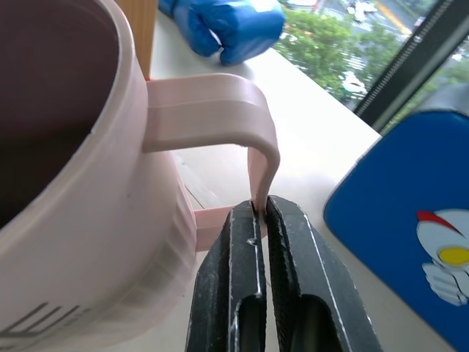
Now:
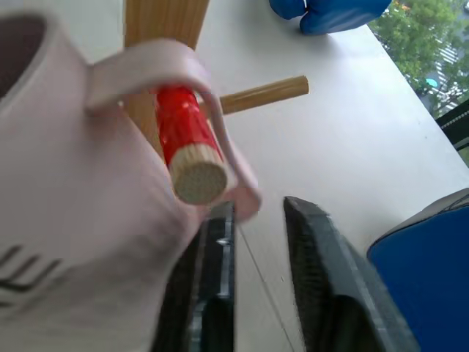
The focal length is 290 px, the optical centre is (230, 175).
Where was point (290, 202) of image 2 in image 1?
on the gripper
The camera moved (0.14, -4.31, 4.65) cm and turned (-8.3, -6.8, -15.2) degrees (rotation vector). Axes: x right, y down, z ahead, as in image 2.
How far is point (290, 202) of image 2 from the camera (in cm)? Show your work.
In image 1: it moves with the camera, so can't triangulate
Depth ~ 8.9 cm
